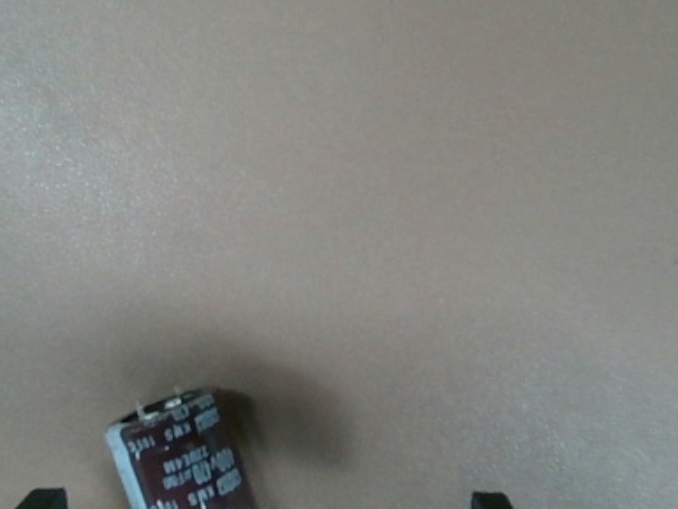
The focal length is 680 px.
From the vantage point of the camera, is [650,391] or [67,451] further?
[650,391]

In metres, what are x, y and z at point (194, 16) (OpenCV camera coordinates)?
(-0.040, -0.066, 0.189)

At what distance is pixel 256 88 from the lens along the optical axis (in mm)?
191

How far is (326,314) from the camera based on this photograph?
19.2cm

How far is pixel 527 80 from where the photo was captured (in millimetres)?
203

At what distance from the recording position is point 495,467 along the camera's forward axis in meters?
0.20

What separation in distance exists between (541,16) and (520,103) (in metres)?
0.03

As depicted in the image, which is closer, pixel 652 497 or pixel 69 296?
pixel 69 296

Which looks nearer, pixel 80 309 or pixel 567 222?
pixel 80 309

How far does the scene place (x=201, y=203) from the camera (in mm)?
188

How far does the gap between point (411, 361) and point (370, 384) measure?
0.044 feet

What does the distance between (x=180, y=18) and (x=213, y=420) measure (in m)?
0.11

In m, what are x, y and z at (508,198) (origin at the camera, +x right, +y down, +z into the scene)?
(0.049, -0.016, 0.201)

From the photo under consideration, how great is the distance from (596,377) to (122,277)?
140 mm

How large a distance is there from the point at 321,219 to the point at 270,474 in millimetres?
73

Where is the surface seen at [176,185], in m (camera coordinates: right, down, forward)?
(-0.045, -0.019, 0.187)

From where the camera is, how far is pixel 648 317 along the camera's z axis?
206 millimetres

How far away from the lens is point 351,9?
0.20m

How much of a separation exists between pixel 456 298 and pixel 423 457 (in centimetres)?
4.6

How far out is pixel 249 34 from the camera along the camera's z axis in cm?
19.1

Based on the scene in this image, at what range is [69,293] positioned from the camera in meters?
0.18
